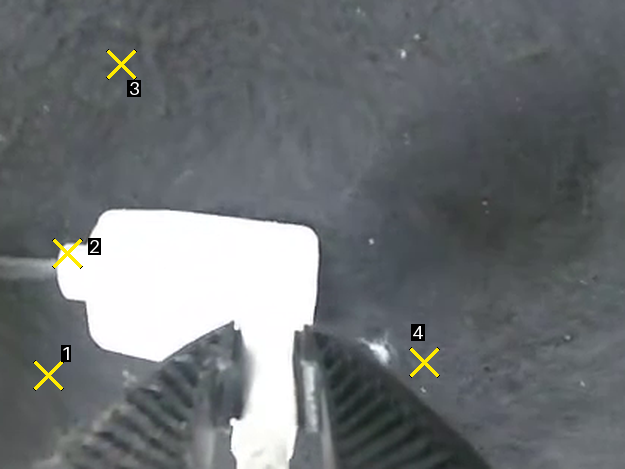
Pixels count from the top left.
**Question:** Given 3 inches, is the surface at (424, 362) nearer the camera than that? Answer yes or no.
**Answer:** no

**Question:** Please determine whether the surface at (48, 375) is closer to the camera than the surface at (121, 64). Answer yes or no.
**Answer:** no

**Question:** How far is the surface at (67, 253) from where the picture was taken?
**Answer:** I'd say 5.7 inches.

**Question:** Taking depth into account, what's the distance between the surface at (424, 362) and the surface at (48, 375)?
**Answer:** It's about 3.9 inches.

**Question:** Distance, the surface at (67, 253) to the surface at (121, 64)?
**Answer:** Close to 1.7 inches.

